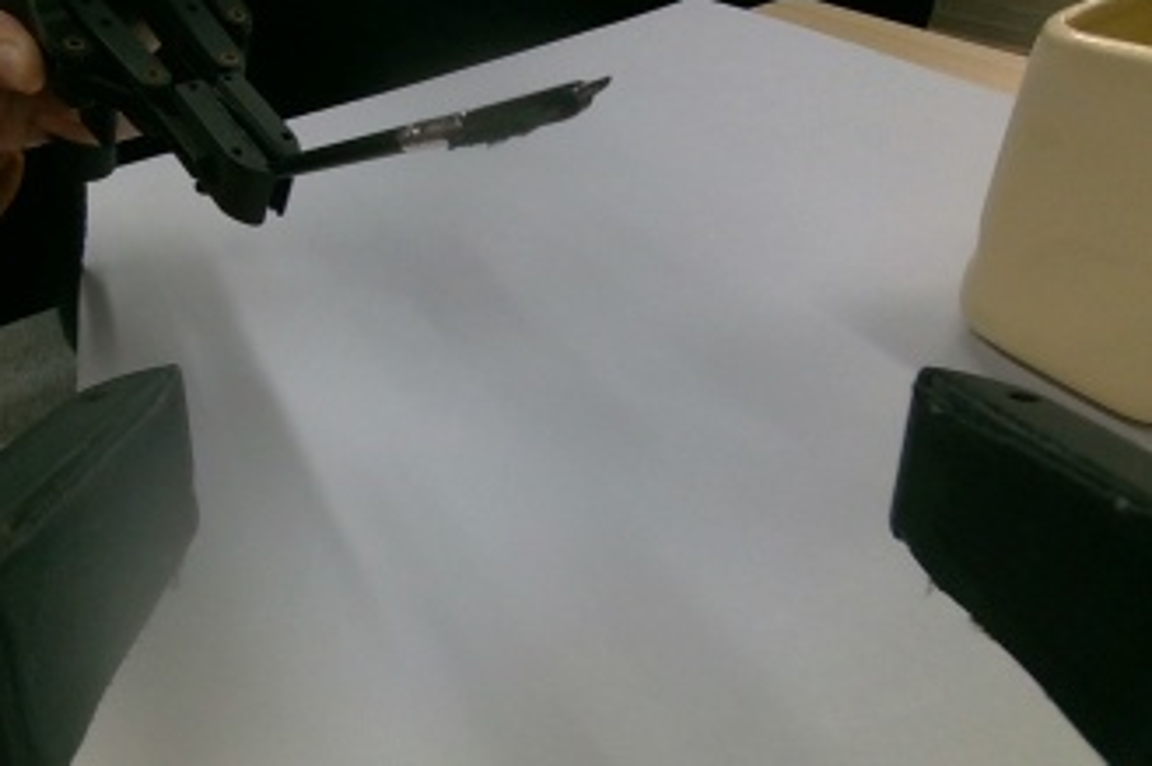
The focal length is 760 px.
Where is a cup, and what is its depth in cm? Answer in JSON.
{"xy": [1118, 208], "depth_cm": 20.8}
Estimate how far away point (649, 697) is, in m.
0.196
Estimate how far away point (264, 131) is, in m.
0.220
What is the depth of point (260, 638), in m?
0.226
